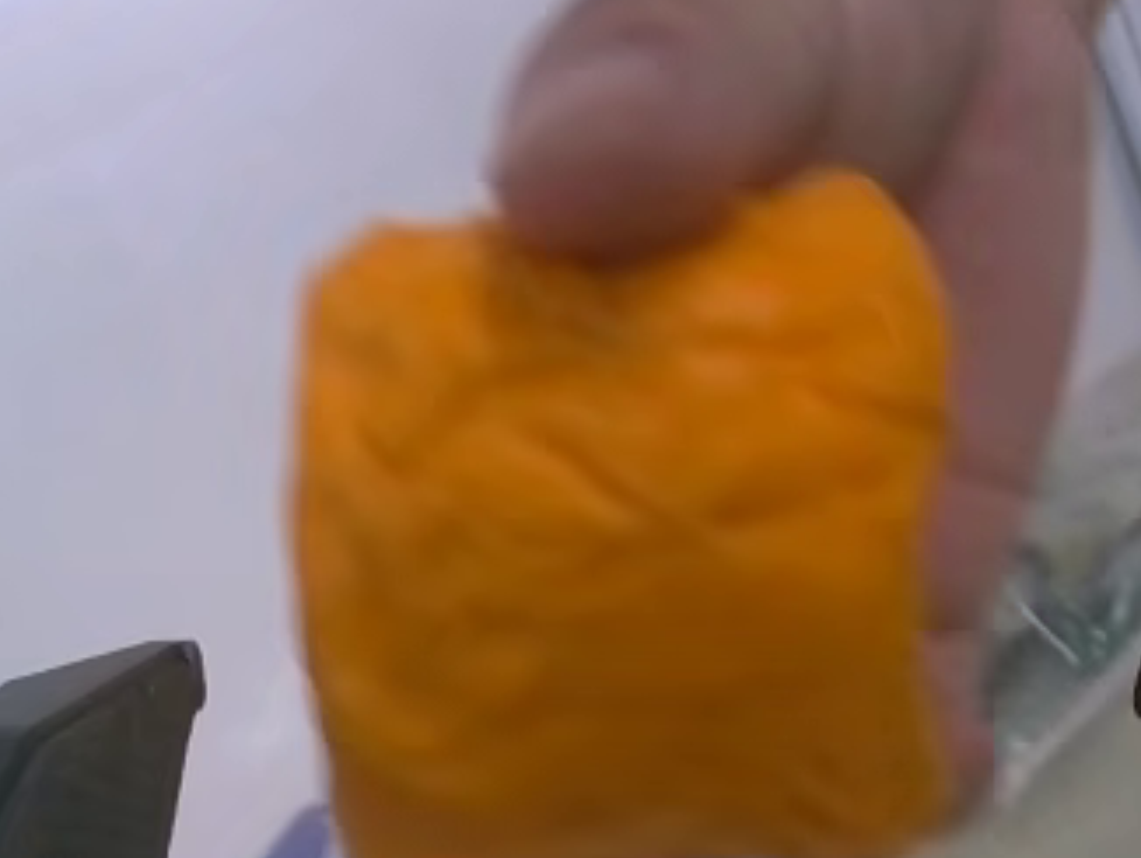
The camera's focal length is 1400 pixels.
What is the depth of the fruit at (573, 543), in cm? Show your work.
Actual span ≈ 5.0 cm
Edge pixels: (291, 569), (933, 512)
Apparent span = √((933 - 291)² + (569 - 512)²) = 645 px
Distance from the camera = focal length × actual span / apparent span = 1400 × 5.0 / 645 = 10.9 cm
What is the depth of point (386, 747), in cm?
11.1
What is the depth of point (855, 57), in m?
0.133
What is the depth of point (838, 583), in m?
0.101
